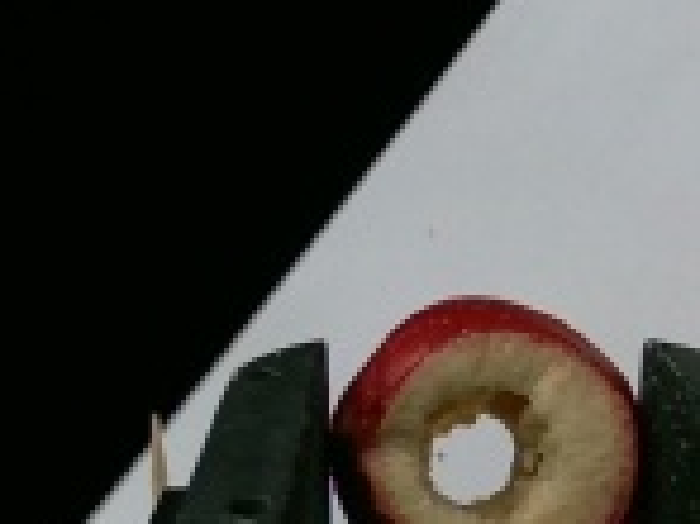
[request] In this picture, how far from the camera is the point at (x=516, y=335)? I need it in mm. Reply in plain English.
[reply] The point at (x=516, y=335) has a depth from the camera of 80 mm.
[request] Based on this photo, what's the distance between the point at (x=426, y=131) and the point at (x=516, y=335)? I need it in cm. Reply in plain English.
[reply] The point at (x=426, y=131) and the point at (x=516, y=335) are 48.0 cm apart.
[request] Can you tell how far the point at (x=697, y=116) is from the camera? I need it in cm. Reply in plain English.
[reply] Relative to the camera, the point at (x=697, y=116) sits at a depth of 37.9 cm.
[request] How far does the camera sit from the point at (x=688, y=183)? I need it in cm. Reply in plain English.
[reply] From the viewpoint of this photo, the point at (x=688, y=183) is 35.6 cm away.
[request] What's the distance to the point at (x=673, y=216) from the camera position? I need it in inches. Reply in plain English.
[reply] Looking through the camera, the point at (x=673, y=216) is about 13.7 in away.
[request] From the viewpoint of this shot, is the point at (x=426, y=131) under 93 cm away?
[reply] Yes.
